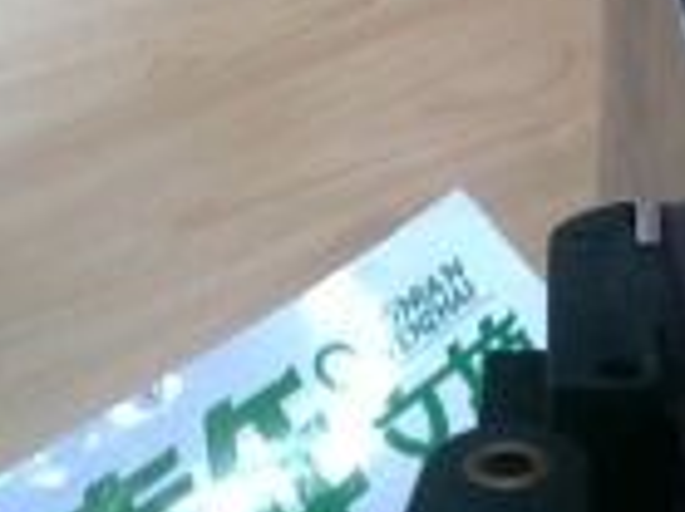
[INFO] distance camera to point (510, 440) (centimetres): 8
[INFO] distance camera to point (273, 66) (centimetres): 41
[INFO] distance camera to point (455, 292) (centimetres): 34
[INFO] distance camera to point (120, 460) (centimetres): 28
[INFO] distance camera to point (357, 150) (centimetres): 39
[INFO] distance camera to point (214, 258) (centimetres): 35
